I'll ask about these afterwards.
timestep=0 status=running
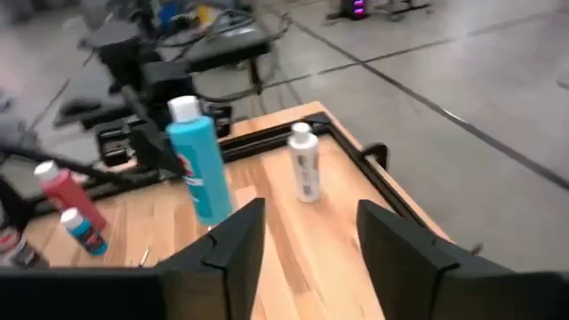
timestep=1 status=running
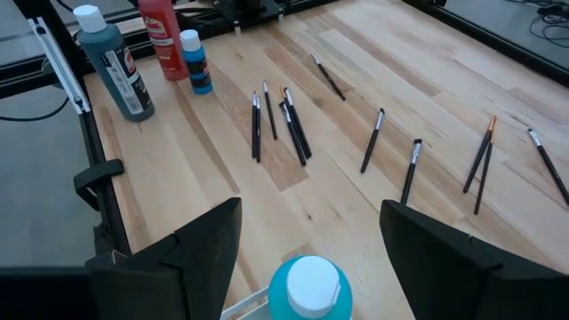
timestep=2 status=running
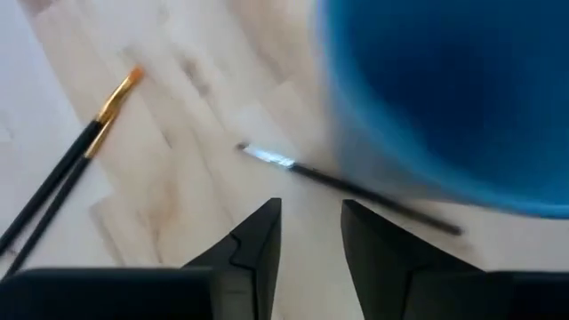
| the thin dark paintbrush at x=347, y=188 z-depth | 6.8 in. |
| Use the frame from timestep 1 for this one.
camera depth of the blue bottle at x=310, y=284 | 5.7 in. |
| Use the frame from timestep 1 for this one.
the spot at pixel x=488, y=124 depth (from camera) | 17.6 in. |
